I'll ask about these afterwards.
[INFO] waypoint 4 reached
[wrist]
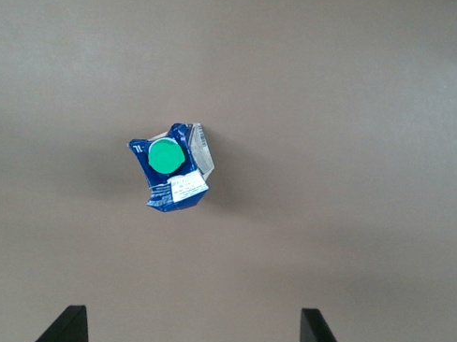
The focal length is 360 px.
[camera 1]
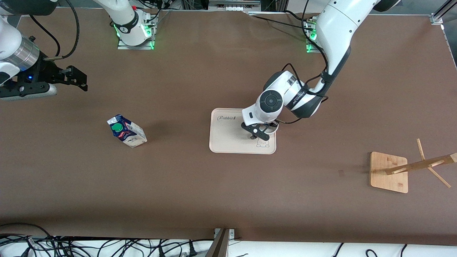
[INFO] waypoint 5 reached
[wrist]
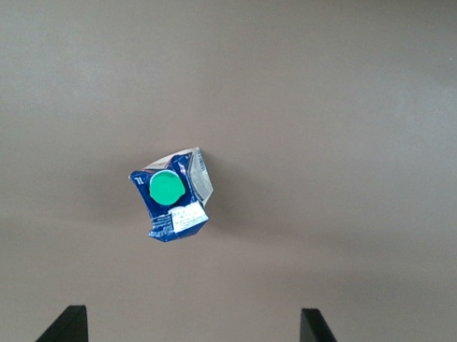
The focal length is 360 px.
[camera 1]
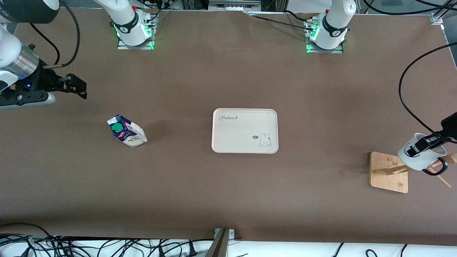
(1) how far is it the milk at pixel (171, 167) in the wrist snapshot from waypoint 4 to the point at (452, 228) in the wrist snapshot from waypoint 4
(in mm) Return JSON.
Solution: {"value_mm": 468}
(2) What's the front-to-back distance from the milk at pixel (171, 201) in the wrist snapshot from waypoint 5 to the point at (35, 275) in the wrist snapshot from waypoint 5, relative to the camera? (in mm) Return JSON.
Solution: {"value_mm": 209}
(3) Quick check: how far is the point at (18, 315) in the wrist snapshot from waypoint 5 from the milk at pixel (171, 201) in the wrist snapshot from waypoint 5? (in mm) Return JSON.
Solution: {"value_mm": 403}
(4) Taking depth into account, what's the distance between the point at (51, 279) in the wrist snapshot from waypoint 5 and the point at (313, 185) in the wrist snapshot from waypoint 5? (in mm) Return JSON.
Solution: {"value_mm": 431}
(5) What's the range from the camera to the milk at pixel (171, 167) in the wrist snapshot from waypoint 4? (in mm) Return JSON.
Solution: {"value_mm": 333}
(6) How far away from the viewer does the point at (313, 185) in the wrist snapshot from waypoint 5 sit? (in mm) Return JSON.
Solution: {"value_mm": 552}
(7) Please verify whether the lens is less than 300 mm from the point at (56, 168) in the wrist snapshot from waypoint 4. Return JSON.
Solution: {"value": false}
